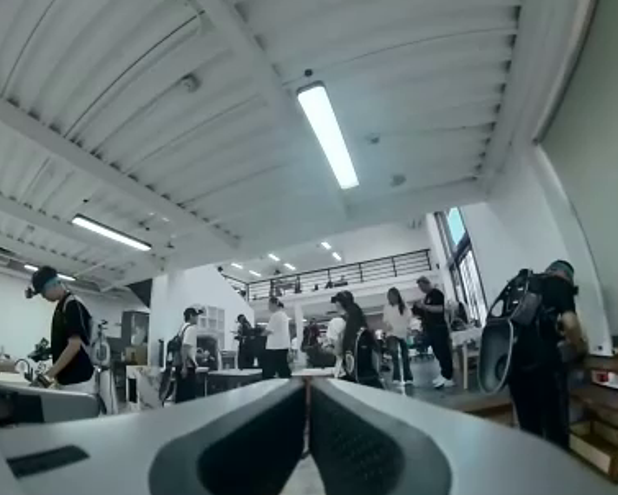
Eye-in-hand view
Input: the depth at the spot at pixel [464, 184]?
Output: Roughly 297.4 cm
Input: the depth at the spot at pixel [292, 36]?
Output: Roughly 133.9 cm
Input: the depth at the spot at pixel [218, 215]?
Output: Roughly 332.1 cm
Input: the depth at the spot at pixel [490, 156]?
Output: Roughly 237.6 cm
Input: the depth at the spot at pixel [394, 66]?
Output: Roughly 156.4 cm
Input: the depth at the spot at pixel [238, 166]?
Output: Roughly 246.1 cm
